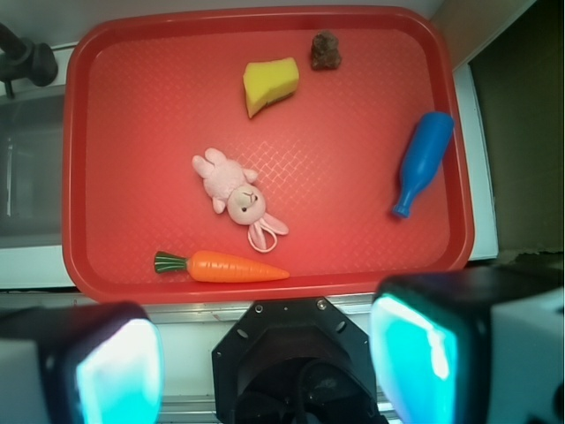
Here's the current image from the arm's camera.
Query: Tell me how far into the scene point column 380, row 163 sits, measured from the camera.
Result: 33.2 centimeters
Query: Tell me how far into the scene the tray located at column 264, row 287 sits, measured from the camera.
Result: 30.0 centimeters
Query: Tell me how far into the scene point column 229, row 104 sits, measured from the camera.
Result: 33.5 centimeters
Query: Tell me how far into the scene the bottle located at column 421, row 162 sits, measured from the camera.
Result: 30.6 centimeters
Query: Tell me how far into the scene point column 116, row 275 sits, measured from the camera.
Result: 31.6 centimeters
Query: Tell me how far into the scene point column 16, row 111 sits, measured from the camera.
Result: 34.0 centimeters
